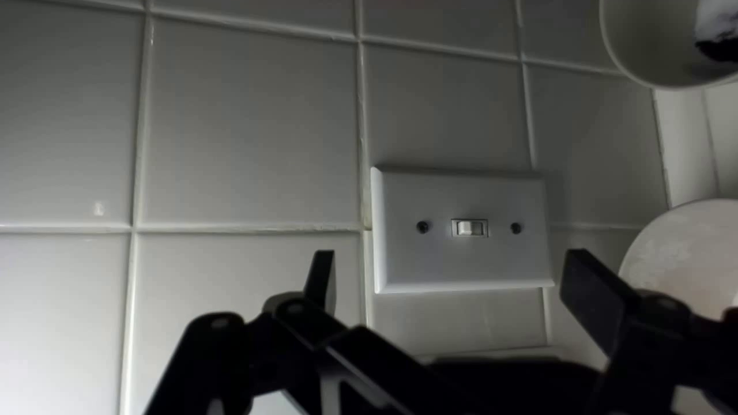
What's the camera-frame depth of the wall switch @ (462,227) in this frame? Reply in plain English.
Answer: Maybe 0.241 meters.
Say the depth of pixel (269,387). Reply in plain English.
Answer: The depth is 0.115 meters.
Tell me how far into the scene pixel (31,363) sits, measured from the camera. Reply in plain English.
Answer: Close to 0.178 meters.
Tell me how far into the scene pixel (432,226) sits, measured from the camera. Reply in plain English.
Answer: Roughly 0.237 meters.
